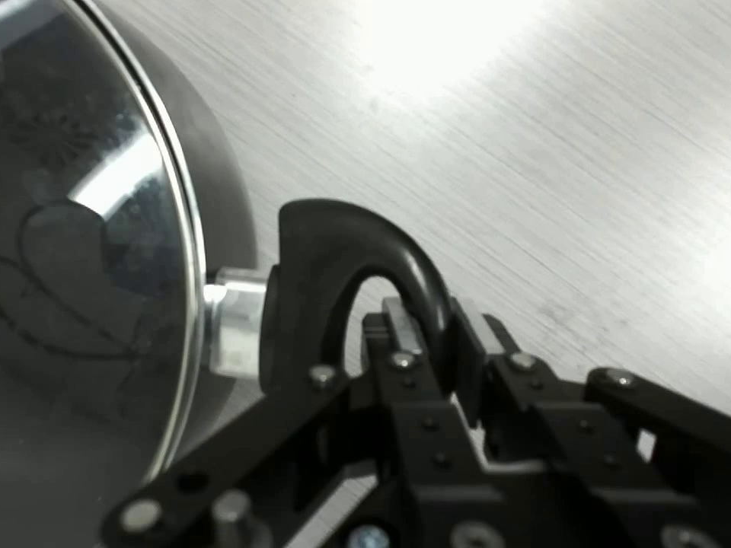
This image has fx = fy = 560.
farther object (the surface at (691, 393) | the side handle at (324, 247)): The surface at (691, 393).
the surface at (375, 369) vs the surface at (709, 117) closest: The surface at (375, 369).
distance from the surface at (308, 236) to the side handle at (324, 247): 0.6 centimetres.
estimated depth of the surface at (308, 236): 16.5 centimetres.
